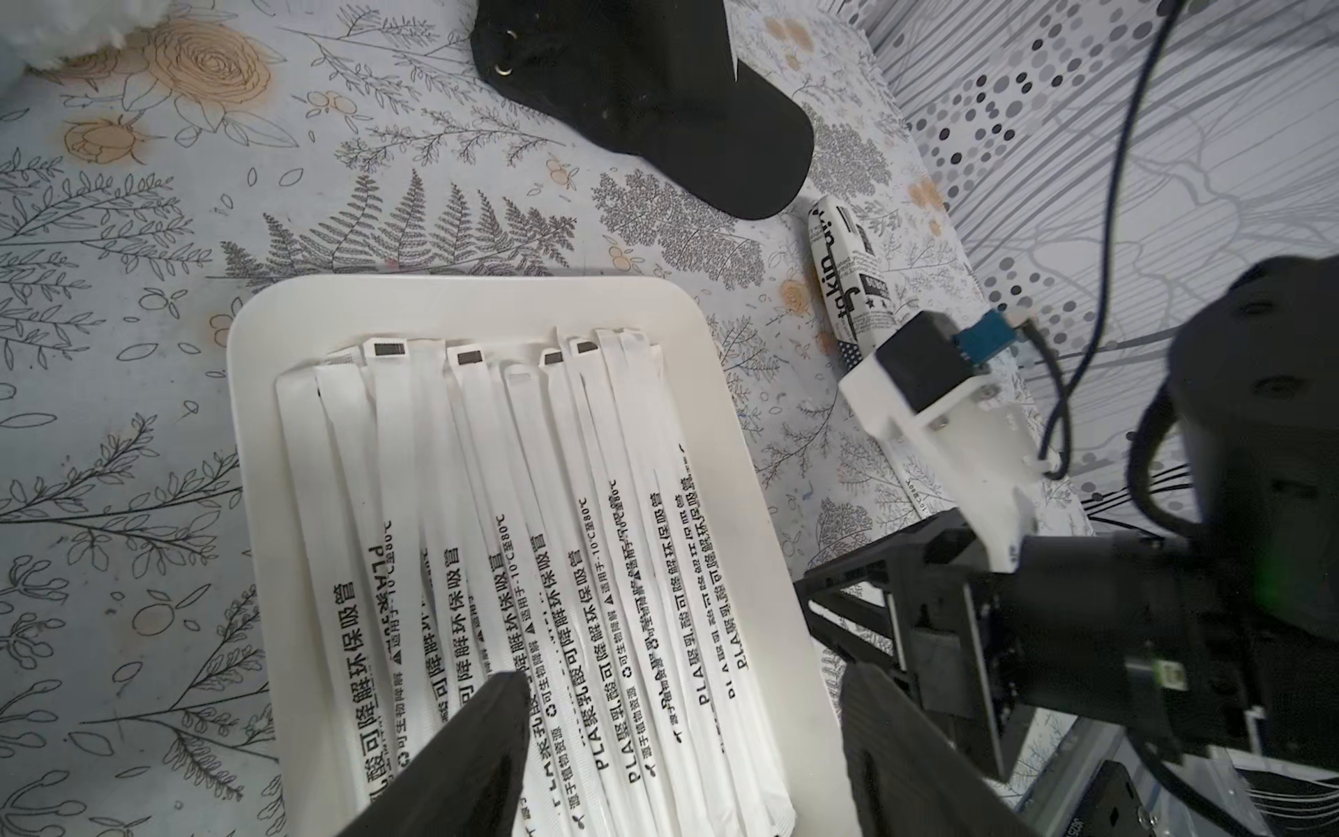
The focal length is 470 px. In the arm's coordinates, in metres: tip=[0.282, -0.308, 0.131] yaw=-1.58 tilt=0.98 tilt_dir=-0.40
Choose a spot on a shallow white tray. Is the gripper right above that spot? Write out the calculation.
Shallow white tray: at (314, 315)
Going straight down, the gripper lands at: (536, 664)
Offset right in the picture ~ -0.096 m
Offset up in the picture ~ 0.108 m
Picture right, in the arm's axes = (cos(yaw), sin(yaw)) = (cos(-1.58), sin(-1.58)) = (-0.009, -1.000)
Picture up, in the arm's axes = (-sin(yaw), cos(yaw)) = (1.000, -0.009)
Move = offset right * picture right + offset up * picture up = -0.096 * (-0.009, -1.000) + 0.108 * (1.000, -0.009) = (0.109, 0.095) m
Target = tip + move = (0.282, -0.308) + (0.109, 0.095) = (0.391, -0.213) m
Distance to move = sqrt(0.109**2 + 0.095**2) = 0.145 m
Lined up (within 0.02 m)? 0.145 >= 0.02, so no
